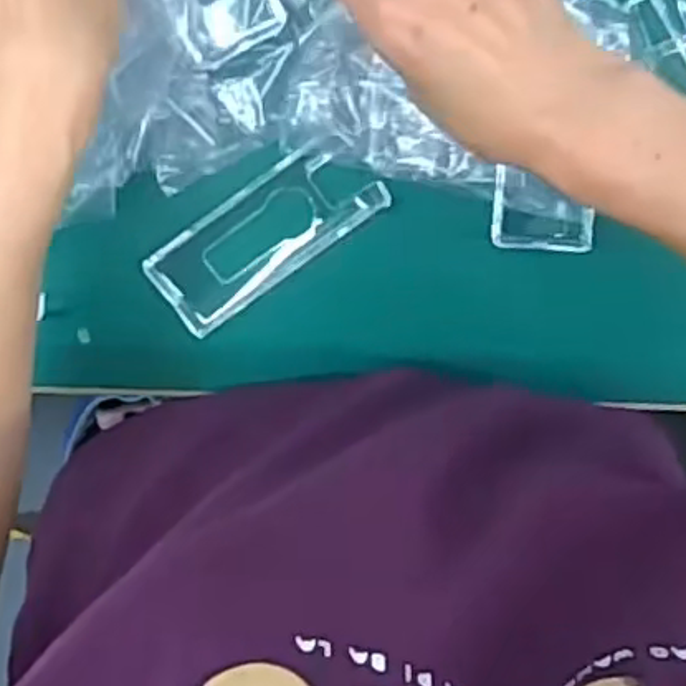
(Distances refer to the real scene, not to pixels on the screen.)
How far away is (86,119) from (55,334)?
14.2 cm

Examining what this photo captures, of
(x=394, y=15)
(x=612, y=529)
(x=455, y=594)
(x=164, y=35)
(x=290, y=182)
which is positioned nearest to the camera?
(x=455, y=594)

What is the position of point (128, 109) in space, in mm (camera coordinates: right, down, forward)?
(-91, -98, 378)

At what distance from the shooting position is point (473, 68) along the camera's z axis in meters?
0.320

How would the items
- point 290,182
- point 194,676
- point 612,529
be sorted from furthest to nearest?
point 290,182 > point 612,529 > point 194,676

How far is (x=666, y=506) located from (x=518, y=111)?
137 millimetres

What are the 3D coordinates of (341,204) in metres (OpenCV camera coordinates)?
(-0.001, -0.064, 0.421)

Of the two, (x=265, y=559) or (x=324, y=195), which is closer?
(x=265, y=559)

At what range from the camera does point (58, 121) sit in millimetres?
301

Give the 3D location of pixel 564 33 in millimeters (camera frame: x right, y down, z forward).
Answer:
(79, -110, 321)

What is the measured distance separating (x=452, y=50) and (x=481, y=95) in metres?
0.019

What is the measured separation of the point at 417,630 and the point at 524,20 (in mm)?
212

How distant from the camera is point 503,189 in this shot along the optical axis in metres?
0.403

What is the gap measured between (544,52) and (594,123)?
0.033 metres

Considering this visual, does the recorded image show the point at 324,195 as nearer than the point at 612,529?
No

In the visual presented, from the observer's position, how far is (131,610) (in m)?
0.209

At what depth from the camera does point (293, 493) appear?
0.264m

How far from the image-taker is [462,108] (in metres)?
0.326

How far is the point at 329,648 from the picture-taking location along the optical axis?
7.77 inches

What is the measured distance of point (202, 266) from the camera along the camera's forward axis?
0.422 meters

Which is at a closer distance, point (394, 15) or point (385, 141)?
point (394, 15)

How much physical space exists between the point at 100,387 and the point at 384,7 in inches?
8.92

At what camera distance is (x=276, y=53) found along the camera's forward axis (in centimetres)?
39.1
